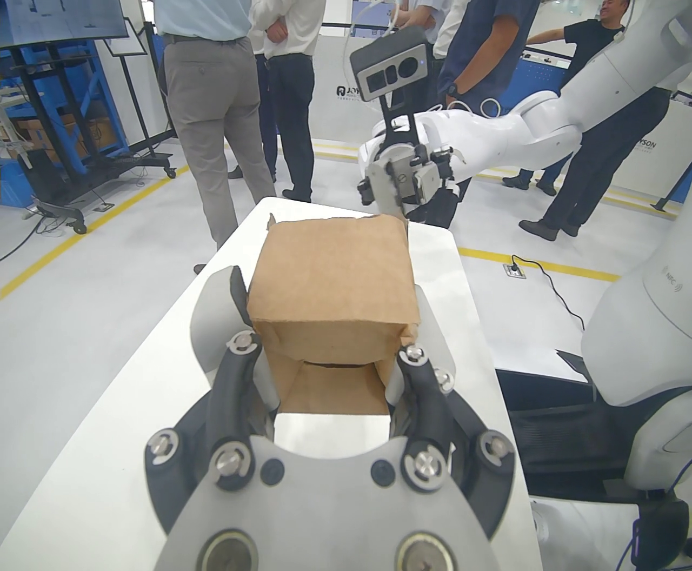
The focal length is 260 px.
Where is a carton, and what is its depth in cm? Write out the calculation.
Position in the image: (333, 282)
Edge pixels: (253, 323), (419, 312)
Span in the image = √((419 - 253)² + (323 - 312)²) = 166 px
Real span ≈ 6.3 cm
Distance = focal length × real span / span in the image = 260 × 6.3 / 166 = 9.9 cm
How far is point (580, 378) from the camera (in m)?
0.700
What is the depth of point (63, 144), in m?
1.733
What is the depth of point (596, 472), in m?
0.548
